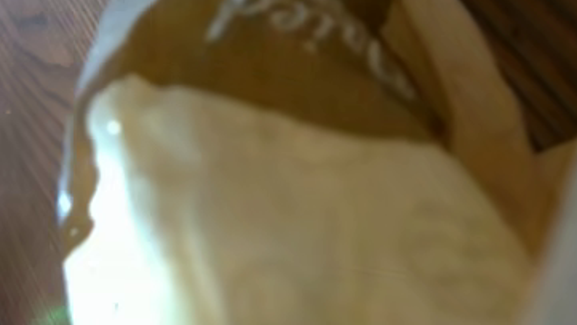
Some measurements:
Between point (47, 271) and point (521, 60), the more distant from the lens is point (47, 271).
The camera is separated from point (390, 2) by 10.6 cm.
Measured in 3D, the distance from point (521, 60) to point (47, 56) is 19.5 cm.
